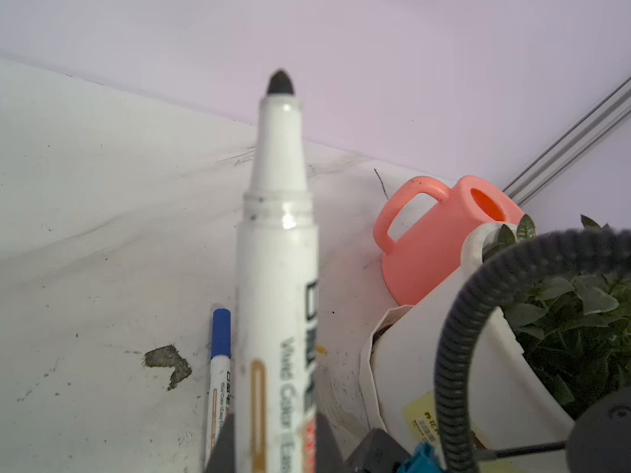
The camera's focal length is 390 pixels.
At what distance from the camera does point [556, 72] appear? In centimetres, please. About 55.0 centimeters
Tell me the distance from the viewpoint to the white pen at pixel [277, 260]. In centimetres, please. About 5.7 centimeters
how far away is point [550, 25] from the camera in this shot
In centimetres, please. About 48.3 centimeters
What depth does the camera see point [308, 87] at? In centimetres, please. About 44.9 centimeters
Say which is nearer to the lens: point [125, 132] or point [466, 334]. Point [466, 334]
Guess how far point [95, 130] is from the lens. In centimetres, please. About 33.1 centimeters
Is point [613, 221] out past 35 centimeters from the camera? Reply YES or NO. YES
